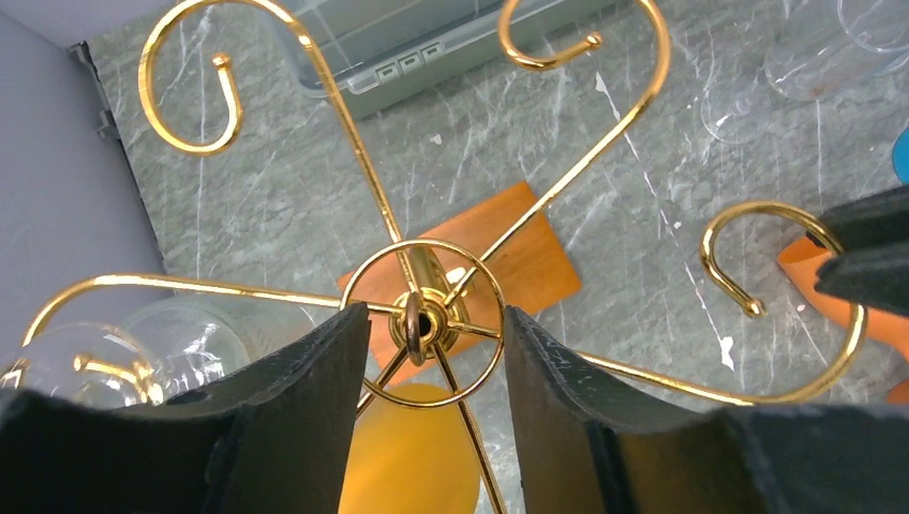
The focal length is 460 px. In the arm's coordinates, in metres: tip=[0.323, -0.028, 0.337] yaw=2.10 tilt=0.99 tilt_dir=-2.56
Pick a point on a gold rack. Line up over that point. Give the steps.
Gold rack: pixel (436, 307)
Where the gripper would land: (434, 314)
Gap right in the picture ≈ 0.000 m
Gap up in the picture ≈ 0.002 m
Picture right, in the arm's axes = (cos(yaw), sin(yaw)) = (cos(2.10), sin(2.10)) = (-0.505, 0.863)
Picture up, in the arm's axes = (-sin(yaw), cos(yaw)) = (-0.863, -0.505)
Move = gap right × picture right + gap up × picture up = 0.000 × (-0.505, 0.863) + 0.002 × (-0.863, -0.505) = (-0.002, -0.001) m
New position = tip + move = (0.323, -0.028) + (-0.002, -0.001) = (0.321, -0.029) m
Distance to move = √((-0.002)² + (-0.001)²) = 0.002 m
Lined up to begin with (within 0.02 m)? 0.002 < 0.02, so yes
